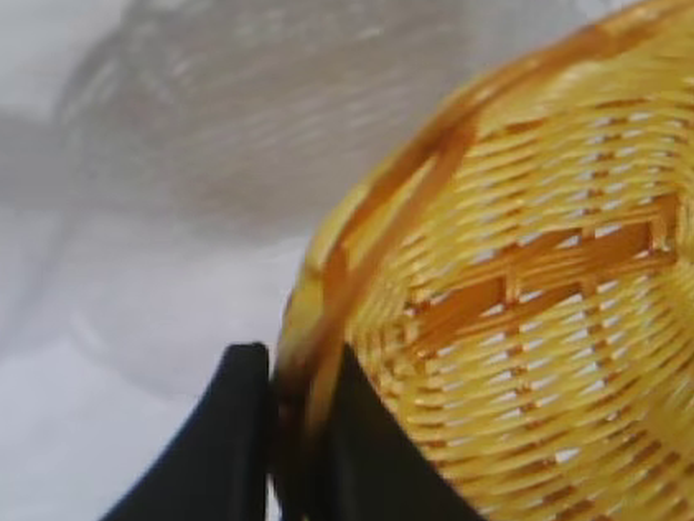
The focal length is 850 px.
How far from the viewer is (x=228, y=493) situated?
83 mm

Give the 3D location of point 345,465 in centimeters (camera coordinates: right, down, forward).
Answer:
(0.0, 2.1, 8.8)

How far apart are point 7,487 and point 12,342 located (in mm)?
37

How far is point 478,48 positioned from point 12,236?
0.429ft

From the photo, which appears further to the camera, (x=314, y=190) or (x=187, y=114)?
(x=314, y=190)

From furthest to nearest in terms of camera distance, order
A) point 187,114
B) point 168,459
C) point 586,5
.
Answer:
point 586,5 → point 187,114 → point 168,459

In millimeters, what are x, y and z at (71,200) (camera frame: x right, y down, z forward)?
(-61, -13, 185)

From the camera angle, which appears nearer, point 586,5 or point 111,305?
point 111,305

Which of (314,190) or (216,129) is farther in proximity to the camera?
(314,190)

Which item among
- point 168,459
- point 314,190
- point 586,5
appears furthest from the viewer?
point 586,5

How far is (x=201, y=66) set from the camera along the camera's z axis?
187 millimetres

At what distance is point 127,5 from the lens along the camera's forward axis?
0.174 m

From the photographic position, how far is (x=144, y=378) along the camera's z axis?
21.2 centimetres

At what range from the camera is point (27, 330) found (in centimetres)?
19.1

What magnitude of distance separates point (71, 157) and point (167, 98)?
2.5cm

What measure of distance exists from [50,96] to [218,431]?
0.352ft

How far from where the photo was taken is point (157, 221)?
0.653ft

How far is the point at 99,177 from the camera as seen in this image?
0.612 ft

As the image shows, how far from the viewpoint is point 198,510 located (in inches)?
3.13

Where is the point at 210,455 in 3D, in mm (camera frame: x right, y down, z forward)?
(-14, 20, 90)

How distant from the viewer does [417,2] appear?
0.213 m

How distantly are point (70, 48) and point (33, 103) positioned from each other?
0.045ft
